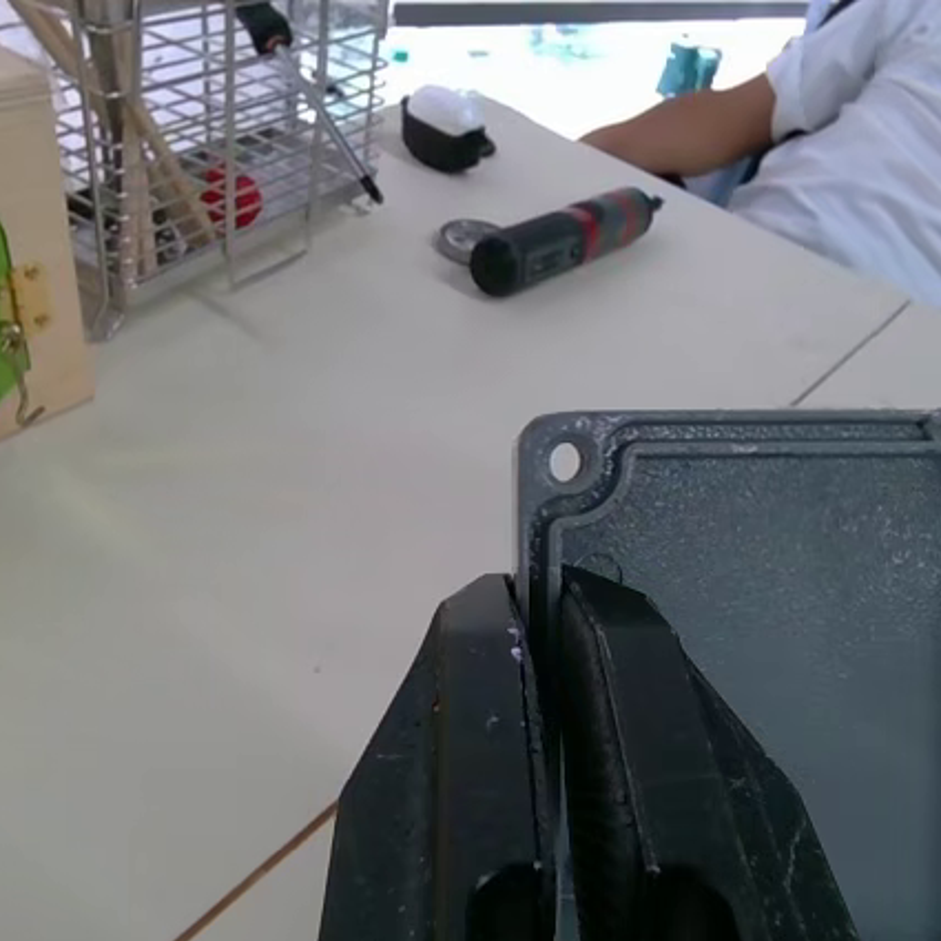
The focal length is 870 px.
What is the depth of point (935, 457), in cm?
10.1
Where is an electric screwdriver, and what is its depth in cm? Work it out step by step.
Pixel: (561, 242)
Edges: (556, 211), (578, 264)
Size in the image = sqrt((578 - 556)^2 + (264 - 211)^2) = 57 px
Actual size: about 3.3 cm
Distance from the camera = focal length * actual size / size in the image = 870 * 3.3 / 57 = 50.4 cm
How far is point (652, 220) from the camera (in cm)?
55.2
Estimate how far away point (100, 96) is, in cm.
33.5
